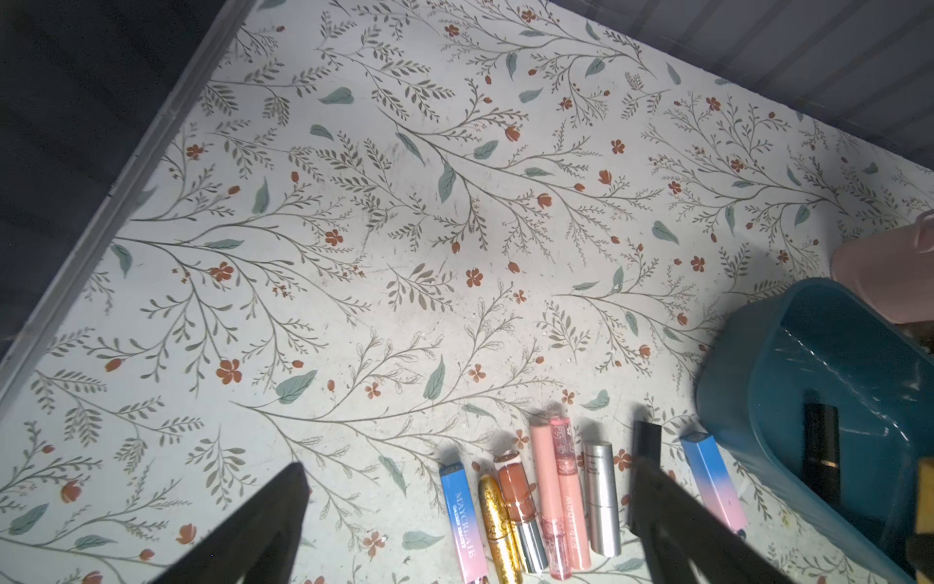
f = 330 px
required lateral move for the gold glitter lipstick at column 504, row 550 ... right
the gold glitter lipstick at column 504, row 550 forward distance from tips along the tool axis (cm) ... 7
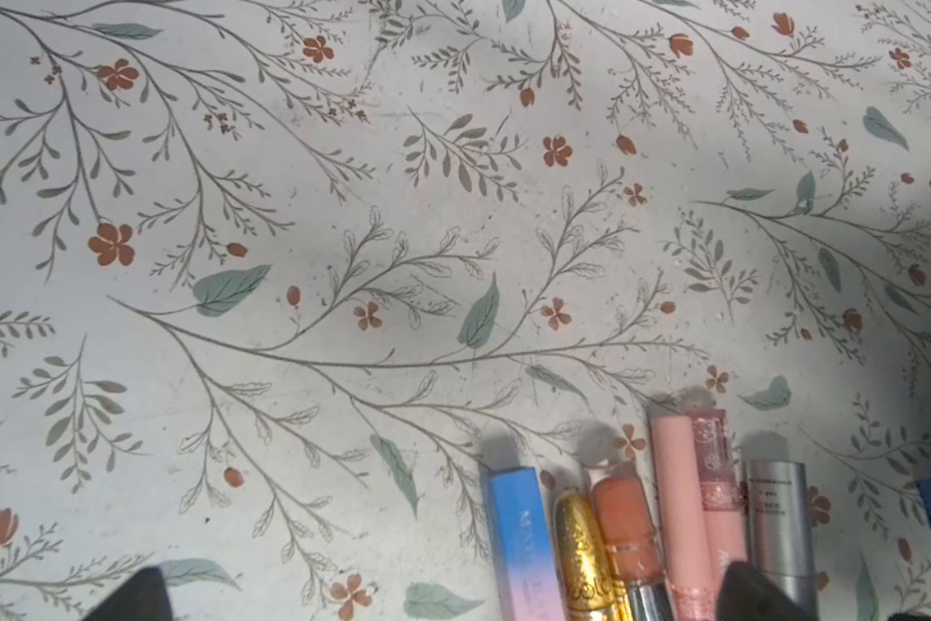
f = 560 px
required lateral move for the gold lipstick at column 579, row 538 ... right
the gold lipstick at column 579, row 538 forward distance from tips along the tool axis (cm) ... 9
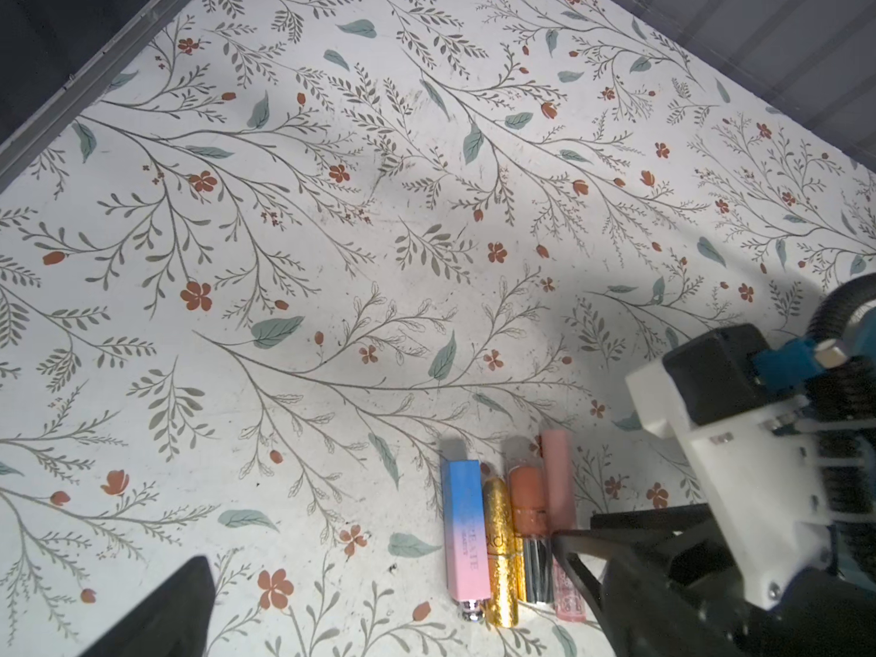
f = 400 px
required lateral move for the gold lipstick at column 500, row 611 ... right
the gold lipstick at column 500, row 611 forward distance from tips along the tool axis (cm) ... 7
